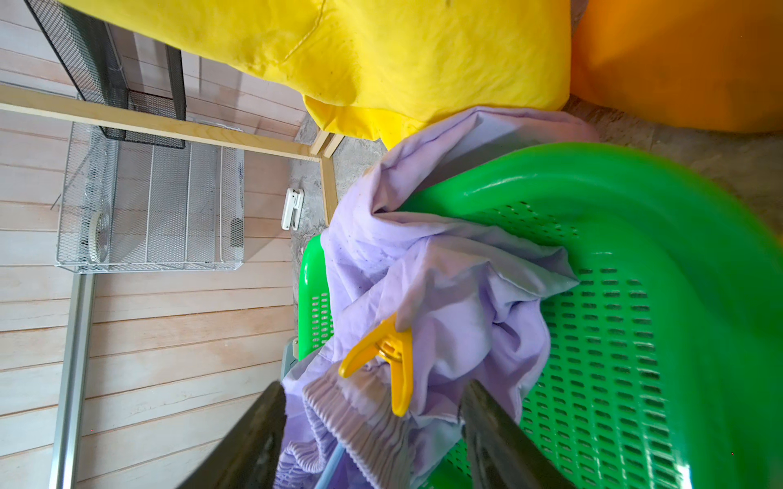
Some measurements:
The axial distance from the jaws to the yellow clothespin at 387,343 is 0.030 m.
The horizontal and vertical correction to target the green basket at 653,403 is 0.151 m to the right and 0.053 m down.
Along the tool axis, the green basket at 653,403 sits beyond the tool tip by 0.035 m.
